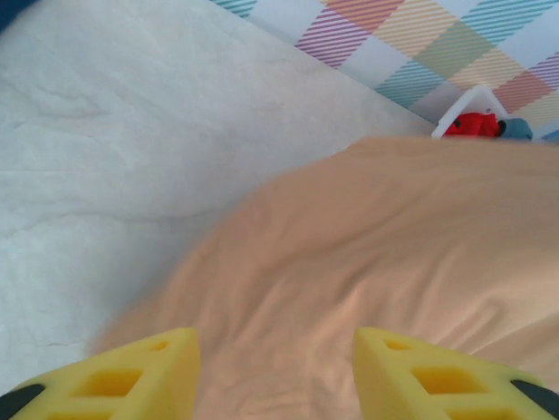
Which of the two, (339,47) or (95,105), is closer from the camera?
(95,105)

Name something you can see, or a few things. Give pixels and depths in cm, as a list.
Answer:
- grey-blue tee (515, 129): 62.9 cm
- red tee (473, 126): 61.4 cm

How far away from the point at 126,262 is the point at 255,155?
0.208 metres

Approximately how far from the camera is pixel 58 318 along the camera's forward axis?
303 mm

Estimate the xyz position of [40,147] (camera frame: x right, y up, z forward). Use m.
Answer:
(-0.231, 0.060, 0.337)

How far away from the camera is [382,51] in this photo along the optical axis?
57.5 centimetres

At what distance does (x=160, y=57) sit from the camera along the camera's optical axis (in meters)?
0.436

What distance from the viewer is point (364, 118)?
0.604m

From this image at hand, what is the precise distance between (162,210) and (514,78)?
24.45 inches

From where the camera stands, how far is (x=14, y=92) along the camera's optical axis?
13.36 inches

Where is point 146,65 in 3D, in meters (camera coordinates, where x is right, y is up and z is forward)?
(-0.160, 0.173, 0.423)

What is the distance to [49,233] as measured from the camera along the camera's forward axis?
319 millimetres

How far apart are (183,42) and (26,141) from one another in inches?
9.14

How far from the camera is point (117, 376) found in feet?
0.231

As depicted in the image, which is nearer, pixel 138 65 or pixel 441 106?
pixel 138 65

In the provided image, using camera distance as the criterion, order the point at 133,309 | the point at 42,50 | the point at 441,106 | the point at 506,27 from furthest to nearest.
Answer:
the point at 441,106
the point at 506,27
the point at 42,50
the point at 133,309

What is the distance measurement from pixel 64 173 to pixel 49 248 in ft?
0.243

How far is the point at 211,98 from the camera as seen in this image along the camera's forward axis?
45.7 centimetres
